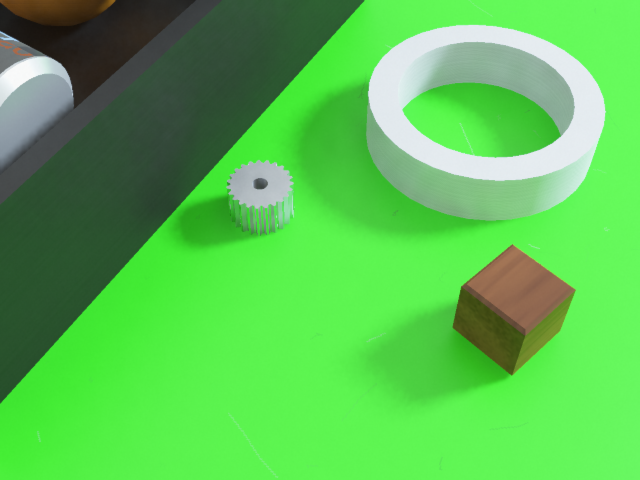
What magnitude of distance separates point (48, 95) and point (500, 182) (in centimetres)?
17.3

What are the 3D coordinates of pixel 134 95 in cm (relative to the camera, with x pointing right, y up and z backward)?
(-6.5, 5.1, -30.2)

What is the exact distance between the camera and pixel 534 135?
39.0 cm

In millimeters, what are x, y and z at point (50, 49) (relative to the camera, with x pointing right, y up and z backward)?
(-134, 95, -425)

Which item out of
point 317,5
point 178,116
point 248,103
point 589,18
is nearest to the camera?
point 178,116

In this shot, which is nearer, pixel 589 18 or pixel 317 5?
pixel 317 5

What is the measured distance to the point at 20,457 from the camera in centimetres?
28.9

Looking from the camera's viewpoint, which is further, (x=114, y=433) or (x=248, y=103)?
(x=248, y=103)

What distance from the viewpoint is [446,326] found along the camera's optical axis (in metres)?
0.323

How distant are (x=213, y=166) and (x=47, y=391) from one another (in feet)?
0.402

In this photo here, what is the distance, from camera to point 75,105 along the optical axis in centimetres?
39.8

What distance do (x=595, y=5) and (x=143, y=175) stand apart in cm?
26.8

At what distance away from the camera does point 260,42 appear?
370 mm

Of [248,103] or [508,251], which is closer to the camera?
[508,251]

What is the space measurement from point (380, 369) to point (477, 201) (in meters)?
0.085

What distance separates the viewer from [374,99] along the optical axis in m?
0.369

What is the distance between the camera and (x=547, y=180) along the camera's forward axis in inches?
13.56

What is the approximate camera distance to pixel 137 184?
326mm

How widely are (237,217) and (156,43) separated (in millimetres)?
77

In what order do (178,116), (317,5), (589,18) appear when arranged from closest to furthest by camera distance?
(178,116) → (317,5) → (589,18)

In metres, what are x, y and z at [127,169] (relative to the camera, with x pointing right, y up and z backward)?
(-0.071, 0.026, -0.316)

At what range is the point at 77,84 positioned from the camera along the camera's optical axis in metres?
0.408

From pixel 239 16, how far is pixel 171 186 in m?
0.074
